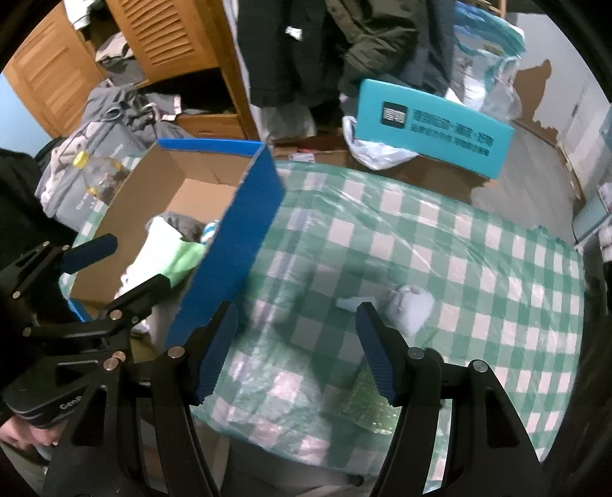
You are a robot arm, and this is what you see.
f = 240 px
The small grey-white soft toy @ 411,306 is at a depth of 22.4cm.
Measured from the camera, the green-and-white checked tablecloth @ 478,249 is 27.2cm away.
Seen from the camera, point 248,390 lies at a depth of 23.9cm.
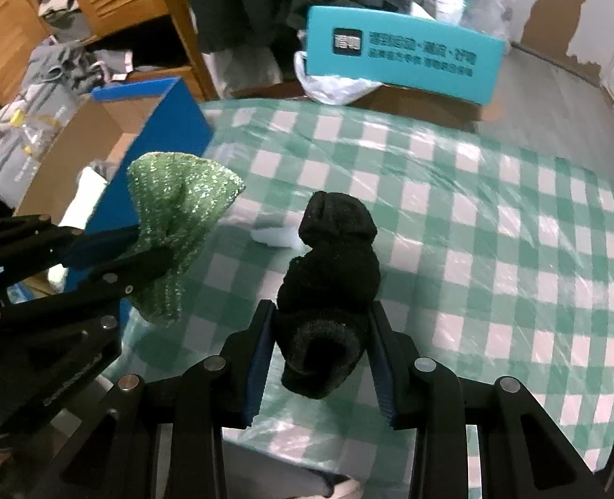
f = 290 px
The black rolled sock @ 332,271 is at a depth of 10.7cm.
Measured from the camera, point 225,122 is 36.9cm away.
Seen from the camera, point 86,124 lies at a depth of 34.0cm.
